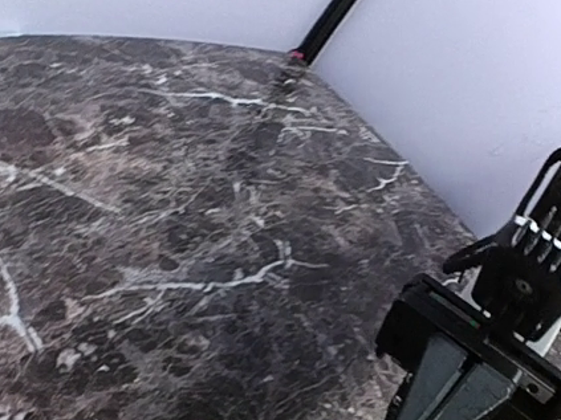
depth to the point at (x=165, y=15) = 60.0 centimetres
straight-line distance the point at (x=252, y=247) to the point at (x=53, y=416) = 22.1 centimetres
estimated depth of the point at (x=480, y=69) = 69.4 centimetres
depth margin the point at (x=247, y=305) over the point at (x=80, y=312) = 7.6 centimetres
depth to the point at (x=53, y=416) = 21.0 centimetres
